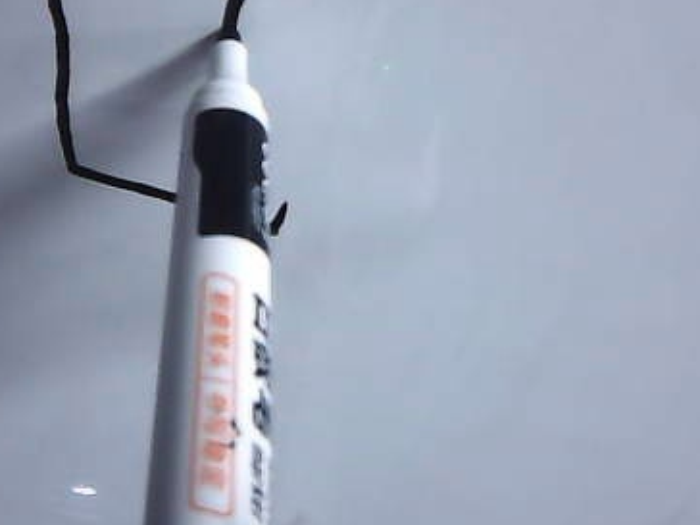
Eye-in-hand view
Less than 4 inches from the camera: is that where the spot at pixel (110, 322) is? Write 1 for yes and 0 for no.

0

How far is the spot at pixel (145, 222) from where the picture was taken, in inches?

7.7 inches

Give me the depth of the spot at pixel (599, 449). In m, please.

0.236 meters

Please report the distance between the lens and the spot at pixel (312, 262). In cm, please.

20.0 centimeters

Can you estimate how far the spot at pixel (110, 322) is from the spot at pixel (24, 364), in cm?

3.2 centimeters

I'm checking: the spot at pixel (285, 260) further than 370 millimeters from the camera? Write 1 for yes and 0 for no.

0

